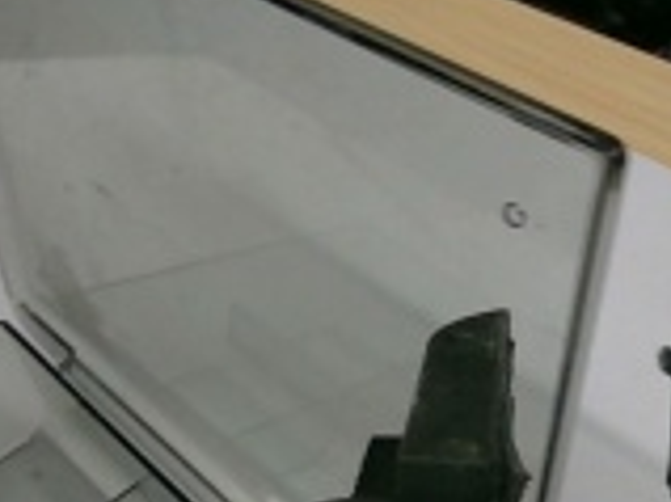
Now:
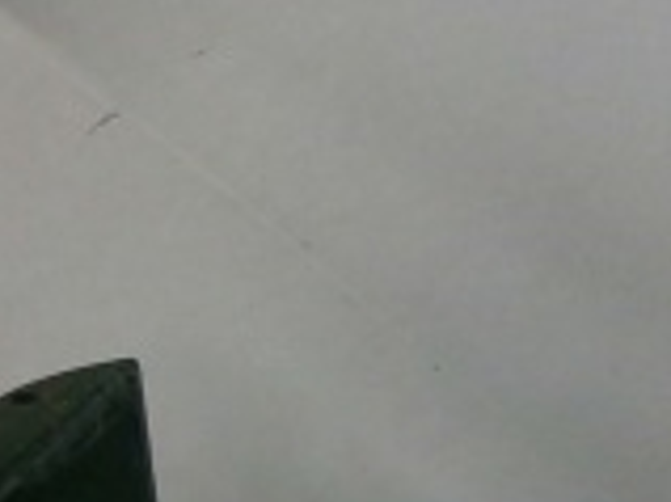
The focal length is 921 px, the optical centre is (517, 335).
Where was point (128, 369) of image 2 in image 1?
on the gripper
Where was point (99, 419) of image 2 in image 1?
on the gripper
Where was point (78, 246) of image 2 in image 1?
out of view
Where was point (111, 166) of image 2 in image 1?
out of view
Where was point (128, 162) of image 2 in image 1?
out of view
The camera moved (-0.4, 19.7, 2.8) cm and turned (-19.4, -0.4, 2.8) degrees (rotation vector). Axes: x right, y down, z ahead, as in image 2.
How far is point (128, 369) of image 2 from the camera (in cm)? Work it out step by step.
Same point in image 1: it moves with the camera, so can't triangulate
Depth by eye ≈ 8.4 cm
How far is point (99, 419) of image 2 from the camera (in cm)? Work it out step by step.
Same point in image 1: it moves with the camera, so can't triangulate
Depth by eye ≈ 7.7 cm
